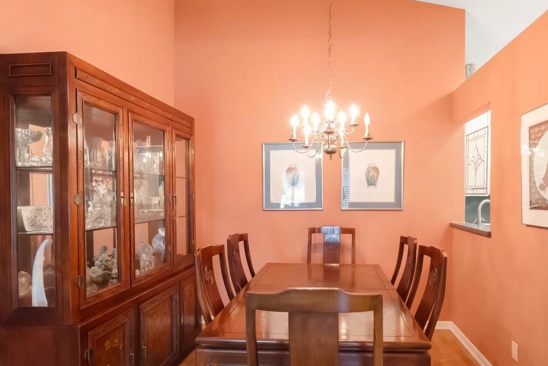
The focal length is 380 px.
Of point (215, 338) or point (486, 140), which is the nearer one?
point (215, 338)

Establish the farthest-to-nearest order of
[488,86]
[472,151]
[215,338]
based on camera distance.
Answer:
[472,151]
[488,86]
[215,338]

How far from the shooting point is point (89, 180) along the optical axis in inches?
85.7

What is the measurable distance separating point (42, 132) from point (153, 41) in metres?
1.95

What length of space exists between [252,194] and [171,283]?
125 cm

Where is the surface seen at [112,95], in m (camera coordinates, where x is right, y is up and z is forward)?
(-0.92, 0.50, 2.32)

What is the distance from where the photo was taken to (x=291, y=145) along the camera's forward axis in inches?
148

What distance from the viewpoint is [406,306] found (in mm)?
2006

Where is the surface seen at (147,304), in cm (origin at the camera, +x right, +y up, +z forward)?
(-82, -81, 257)

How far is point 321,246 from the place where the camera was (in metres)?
3.65

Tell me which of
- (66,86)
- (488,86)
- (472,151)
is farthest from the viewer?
(472,151)

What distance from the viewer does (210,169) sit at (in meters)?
3.91

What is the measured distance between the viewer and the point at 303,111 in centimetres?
259

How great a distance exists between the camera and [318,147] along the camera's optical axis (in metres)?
3.53

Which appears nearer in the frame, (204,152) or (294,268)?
(294,268)

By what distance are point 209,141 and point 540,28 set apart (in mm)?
2912

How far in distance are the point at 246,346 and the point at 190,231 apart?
216 centimetres

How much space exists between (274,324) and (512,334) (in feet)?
5.68

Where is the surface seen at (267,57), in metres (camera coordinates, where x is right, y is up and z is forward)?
(-0.05, 1.25, 3.85)

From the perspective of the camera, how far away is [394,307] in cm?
192

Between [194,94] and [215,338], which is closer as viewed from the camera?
[215,338]

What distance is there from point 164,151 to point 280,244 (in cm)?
146

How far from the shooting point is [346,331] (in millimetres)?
1583
